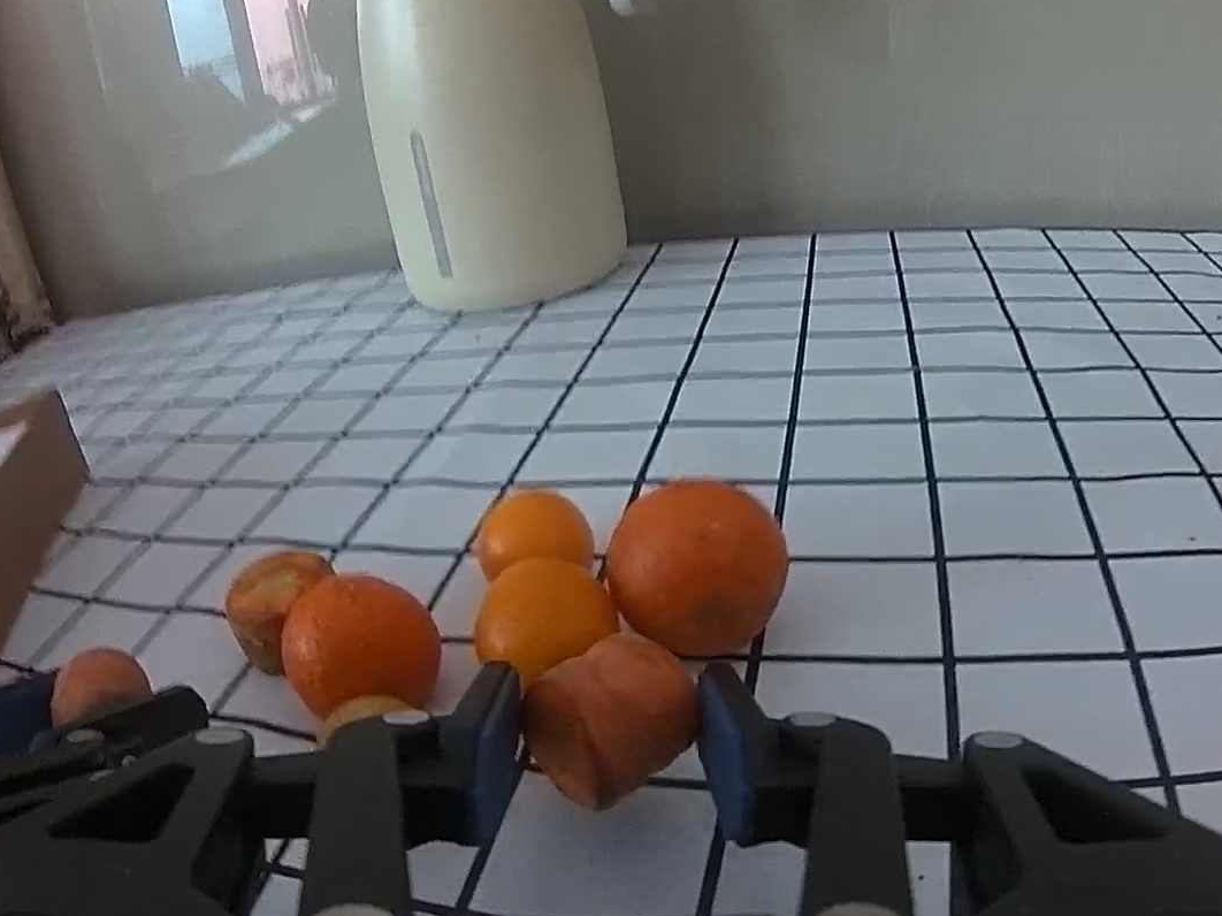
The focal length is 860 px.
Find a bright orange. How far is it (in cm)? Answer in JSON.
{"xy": [543, 615], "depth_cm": 18.9}
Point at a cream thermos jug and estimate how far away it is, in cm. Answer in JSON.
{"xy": [479, 65], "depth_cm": 39.3}
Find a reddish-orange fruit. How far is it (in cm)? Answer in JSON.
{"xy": [357, 635], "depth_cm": 19.0}
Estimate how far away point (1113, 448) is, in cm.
25.2
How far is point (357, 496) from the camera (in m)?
0.308
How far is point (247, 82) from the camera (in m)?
0.565
